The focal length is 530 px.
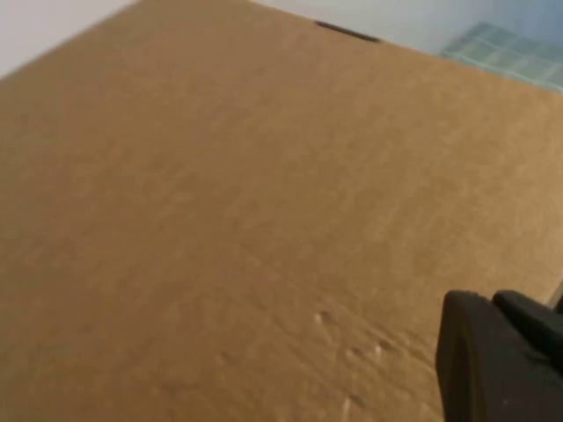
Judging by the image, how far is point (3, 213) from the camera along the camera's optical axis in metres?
0.274

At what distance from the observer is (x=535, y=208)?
0.231 meters

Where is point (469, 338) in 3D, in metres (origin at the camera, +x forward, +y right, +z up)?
(0.095, 0.033, -0.022)

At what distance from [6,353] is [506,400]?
0.668 ft

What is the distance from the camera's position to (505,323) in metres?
0.098

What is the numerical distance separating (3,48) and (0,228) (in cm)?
14.5

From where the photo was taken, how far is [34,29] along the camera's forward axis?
13.91 inches

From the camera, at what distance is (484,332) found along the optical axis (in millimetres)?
95

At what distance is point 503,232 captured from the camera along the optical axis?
0.739ft

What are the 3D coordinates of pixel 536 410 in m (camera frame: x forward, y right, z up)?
(0.073, 0.034, -0.026)

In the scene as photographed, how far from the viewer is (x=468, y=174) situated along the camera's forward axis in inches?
9.82

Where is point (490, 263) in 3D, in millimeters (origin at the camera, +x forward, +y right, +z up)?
(217, 83, -19)

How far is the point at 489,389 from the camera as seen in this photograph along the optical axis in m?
0.078

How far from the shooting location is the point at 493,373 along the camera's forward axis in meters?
0.083
